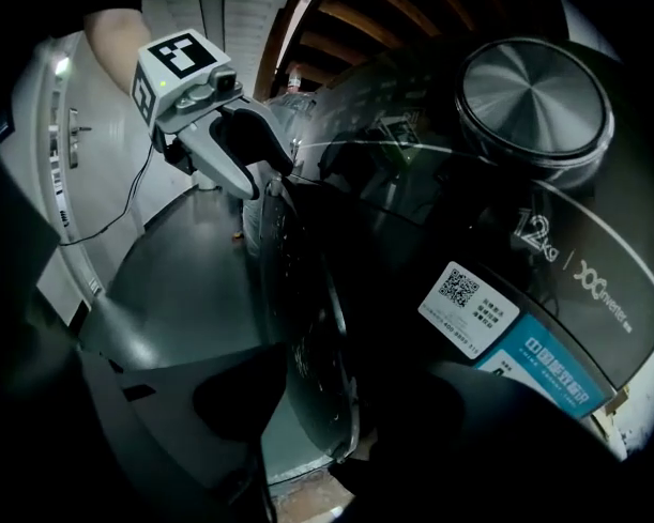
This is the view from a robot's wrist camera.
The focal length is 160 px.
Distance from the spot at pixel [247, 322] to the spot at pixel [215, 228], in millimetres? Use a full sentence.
The spot at pixel [247, 322] lies at a distance from the spot at pixel [215, 228] of about 1270 millimetres.
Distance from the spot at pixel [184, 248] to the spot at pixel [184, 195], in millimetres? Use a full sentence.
The spot at pixel [184, 248] lies at a distance from the spot at pixel [184, 195] of about 1982 millimetres.
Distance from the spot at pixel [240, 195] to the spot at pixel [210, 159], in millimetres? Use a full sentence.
The spot at pixel [240, 195] lies at a distance from the spot at pixel [210, 159] of about 44 millimetres.
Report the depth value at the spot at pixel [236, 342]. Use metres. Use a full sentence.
From the viewpoint of this photo, the spot at pixel [236, 342] is 0.638 metres away.
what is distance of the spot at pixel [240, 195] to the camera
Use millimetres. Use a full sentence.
From the viewpoint of this photo, the spot at pixel [240, 195] is 141 millimetres away.
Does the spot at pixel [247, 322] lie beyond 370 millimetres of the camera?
Yes.
